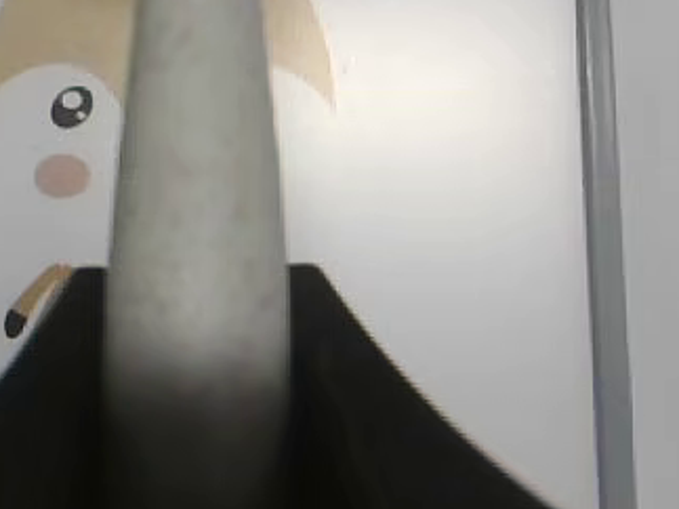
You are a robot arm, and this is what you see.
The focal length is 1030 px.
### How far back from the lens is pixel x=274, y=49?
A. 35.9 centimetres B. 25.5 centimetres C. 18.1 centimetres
B.

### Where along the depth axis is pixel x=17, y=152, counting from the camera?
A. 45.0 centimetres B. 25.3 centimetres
B.

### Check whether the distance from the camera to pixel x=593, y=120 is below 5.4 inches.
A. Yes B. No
B.

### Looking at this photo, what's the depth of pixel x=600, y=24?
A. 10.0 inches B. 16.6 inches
A.

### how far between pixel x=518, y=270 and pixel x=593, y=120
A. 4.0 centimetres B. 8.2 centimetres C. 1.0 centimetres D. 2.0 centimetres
A.

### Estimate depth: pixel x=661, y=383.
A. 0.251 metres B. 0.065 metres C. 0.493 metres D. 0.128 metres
A.

